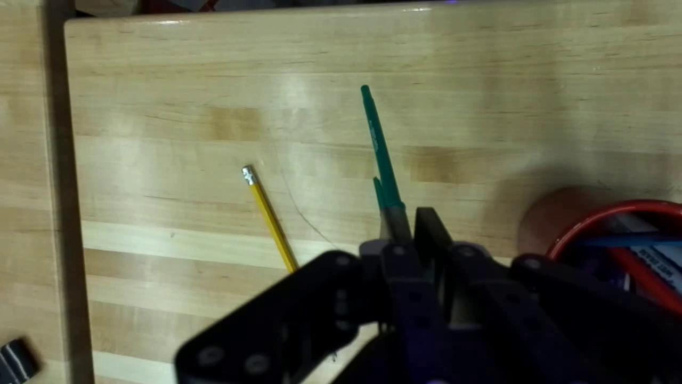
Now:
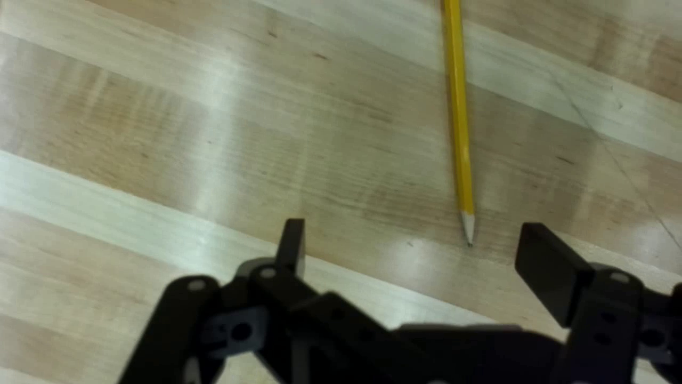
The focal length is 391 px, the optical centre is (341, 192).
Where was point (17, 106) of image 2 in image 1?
[110, 333]
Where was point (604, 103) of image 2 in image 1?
hidden
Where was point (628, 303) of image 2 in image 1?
on the gripper
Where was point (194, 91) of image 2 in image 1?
[178, 308]
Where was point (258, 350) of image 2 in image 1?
on the gripper
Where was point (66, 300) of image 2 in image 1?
out of view
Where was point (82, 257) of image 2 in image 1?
out of view
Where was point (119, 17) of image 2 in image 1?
[136, 282]
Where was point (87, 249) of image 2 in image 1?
out of view
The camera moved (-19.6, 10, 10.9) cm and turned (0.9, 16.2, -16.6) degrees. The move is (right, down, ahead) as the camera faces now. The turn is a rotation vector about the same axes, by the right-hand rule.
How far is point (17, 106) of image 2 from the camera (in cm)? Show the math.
Same point in image 1: (110, 333)
Lens distortion: small
Without the rotation = (110, 333) rotated by (-0.9, -16.2, 16.6) degrees = (-121, 269)
Shift in y = 269 - 106 = 163 px
Pixels from centre = 269 - 192 = 77 px
Depth = (focal length * move down - pixels from centre * move ahead) / shift = (391 * 10 - 77 * 10.9) / 163 = (3910 - 839.3) / 163 = 3070.7 / 163 = 18.8 cm
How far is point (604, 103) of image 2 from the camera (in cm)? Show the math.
Same point in image 1: hidden, so can't triangulate
Depth by eye ~ 19.2 cm
